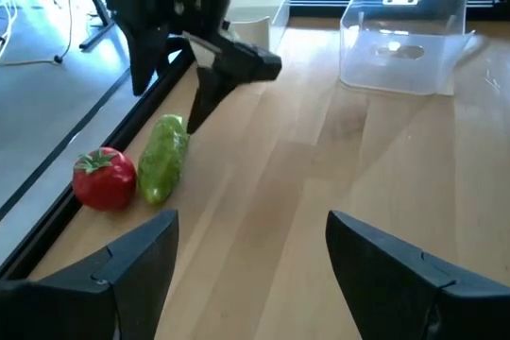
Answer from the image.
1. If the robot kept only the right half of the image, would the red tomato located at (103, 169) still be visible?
No
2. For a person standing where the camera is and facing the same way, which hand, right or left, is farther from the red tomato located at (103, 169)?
Right
